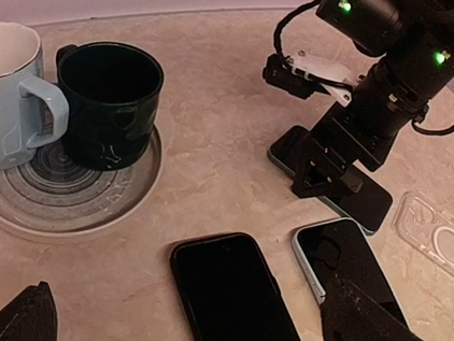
Question: If the dark green mug is the target, is a rightward correction in the camera view the wrong move? Format: JSON
Answer: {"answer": "yes"}

Question: Suppose a light puff of air blows the dark green mug slightly toward the camera's right. Do the dark green mug and the phone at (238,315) end up closer together or further apart? Format: JSON
Answer: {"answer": "closer together"}

